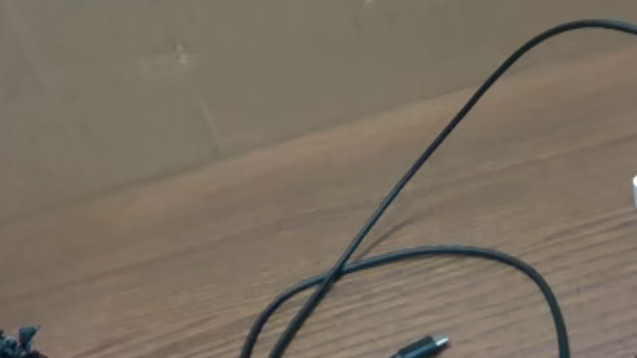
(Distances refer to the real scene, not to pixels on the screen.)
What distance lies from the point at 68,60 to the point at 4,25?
67mm

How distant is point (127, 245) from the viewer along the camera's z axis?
22.21 inches

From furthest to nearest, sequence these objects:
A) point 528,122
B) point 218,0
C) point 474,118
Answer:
point 218,0
point 474,118
point 528,122

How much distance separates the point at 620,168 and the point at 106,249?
43.3cm

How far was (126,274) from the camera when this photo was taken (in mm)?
522

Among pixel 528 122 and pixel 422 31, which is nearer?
pixel 528 122

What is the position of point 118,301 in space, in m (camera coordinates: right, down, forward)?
(-0.153, 0.093, 0.491)

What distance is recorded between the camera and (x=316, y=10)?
23.43 inches

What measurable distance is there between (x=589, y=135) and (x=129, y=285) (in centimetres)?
37.7

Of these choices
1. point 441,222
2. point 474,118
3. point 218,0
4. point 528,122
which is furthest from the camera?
point 218,0

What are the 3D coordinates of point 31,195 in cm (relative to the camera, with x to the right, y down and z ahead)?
(-31.7, 1.7, 70.2)

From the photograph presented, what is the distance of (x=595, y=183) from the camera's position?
41.9cm

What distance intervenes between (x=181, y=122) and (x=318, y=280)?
11.67 inches

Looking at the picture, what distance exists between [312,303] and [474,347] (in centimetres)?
11.2

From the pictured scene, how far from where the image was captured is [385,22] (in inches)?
23.56

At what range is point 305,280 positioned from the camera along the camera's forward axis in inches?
17.11

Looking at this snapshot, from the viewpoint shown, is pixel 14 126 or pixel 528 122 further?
pixel 14 126

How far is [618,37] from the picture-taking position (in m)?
0.588

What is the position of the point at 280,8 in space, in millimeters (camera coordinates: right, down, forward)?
(-37, -165, 595)

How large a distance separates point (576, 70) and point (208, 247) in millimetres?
370

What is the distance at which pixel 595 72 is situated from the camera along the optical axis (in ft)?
1.819

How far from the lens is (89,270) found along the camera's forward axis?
0.550 m

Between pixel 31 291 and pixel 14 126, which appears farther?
pixel 14 126
